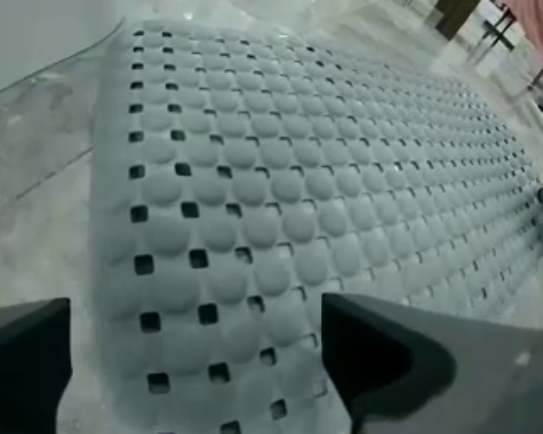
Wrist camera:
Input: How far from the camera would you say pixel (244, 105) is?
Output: 7.6 inches
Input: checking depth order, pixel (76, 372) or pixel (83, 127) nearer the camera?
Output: pixel (76, 372)
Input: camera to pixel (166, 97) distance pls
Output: 6.6 inches
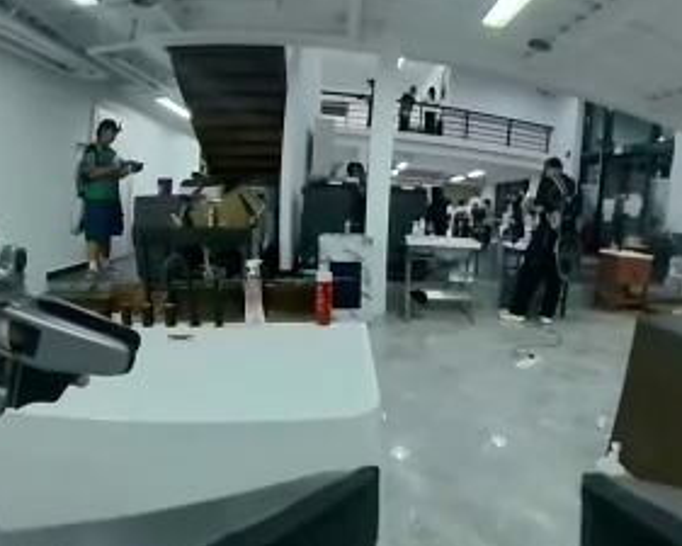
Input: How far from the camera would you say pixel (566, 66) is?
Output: 127.5 inches
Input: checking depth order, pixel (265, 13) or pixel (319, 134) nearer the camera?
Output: pixel (265, 13)
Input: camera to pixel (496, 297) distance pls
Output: 158.8 inches
